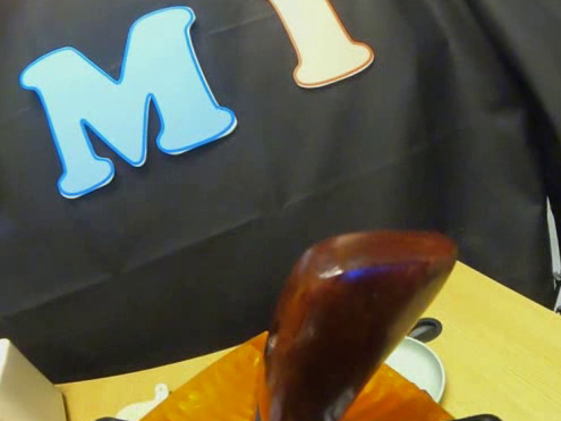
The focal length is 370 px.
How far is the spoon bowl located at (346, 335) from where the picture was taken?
0.061 m.
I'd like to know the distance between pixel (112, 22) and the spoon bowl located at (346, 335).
0.693 m.
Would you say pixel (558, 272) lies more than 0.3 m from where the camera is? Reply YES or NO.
YES.
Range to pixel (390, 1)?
0.590 m.
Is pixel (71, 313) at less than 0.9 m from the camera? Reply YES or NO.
YES.
